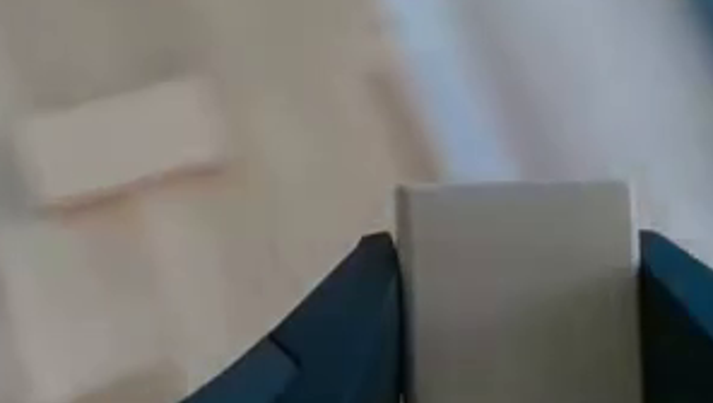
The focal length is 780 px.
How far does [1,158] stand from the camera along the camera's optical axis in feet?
0.873

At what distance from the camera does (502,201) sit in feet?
0.304

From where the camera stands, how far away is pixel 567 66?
301 millimetres

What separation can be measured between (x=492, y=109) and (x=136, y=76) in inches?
5.11

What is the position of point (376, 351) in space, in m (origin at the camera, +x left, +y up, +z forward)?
(-0.002, -0.015, 0.080)

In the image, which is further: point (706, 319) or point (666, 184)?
point (666, 184)

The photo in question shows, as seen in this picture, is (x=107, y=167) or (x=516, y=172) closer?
(x=107, y=167)

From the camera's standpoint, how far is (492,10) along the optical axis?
0.301 m

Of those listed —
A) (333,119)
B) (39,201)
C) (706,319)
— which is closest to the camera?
(706,319)

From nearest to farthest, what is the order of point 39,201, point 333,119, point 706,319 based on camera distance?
point 706,319 → point 39,201 → point 333,119

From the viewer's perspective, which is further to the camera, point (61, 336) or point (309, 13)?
point (309, 13)

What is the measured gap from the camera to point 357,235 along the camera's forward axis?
0.913ft

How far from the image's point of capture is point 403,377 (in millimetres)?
93

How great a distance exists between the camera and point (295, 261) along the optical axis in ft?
0.897

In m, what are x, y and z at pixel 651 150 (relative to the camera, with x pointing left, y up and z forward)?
(-0.118, 0.020, 0.300)

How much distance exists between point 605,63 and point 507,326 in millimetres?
239

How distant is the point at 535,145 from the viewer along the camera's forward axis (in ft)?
0.962

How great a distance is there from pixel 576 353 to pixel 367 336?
27 mm

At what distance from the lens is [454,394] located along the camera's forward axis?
9.2cm

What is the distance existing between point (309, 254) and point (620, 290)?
18.9 cm

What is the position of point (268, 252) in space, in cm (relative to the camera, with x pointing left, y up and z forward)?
(2.9, -1.7, 27.3)

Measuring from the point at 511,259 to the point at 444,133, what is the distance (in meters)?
0.201
